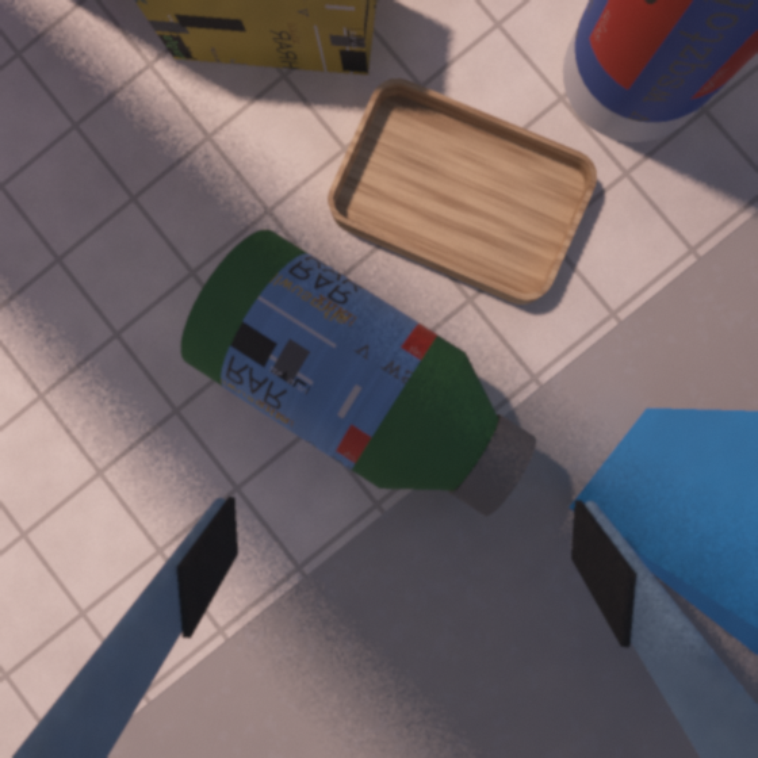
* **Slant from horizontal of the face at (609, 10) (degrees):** 90
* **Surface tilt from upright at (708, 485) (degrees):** 0
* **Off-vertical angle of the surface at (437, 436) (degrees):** 59
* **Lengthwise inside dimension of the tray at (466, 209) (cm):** 8.2
